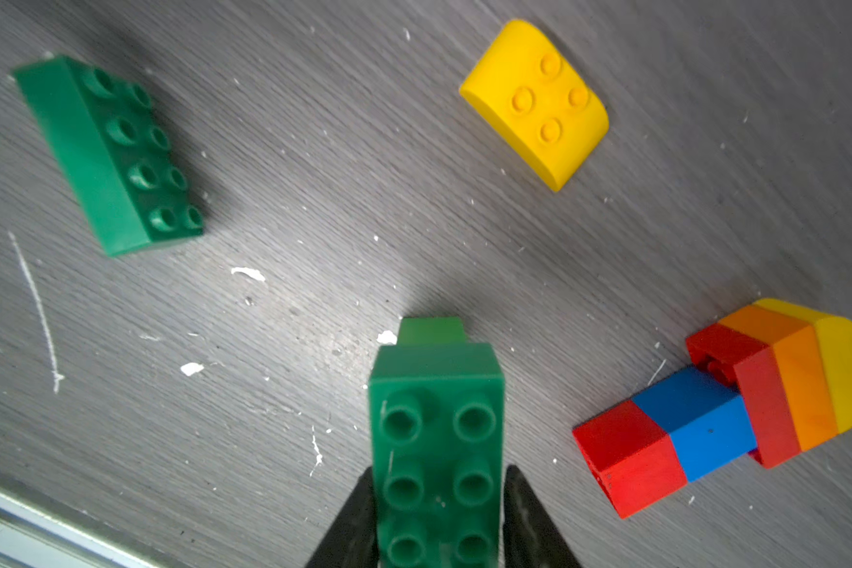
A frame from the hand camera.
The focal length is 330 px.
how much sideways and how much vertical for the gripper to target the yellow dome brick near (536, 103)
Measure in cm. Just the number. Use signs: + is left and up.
-3.4, 9.3
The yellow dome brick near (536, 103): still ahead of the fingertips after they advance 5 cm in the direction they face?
Yes.
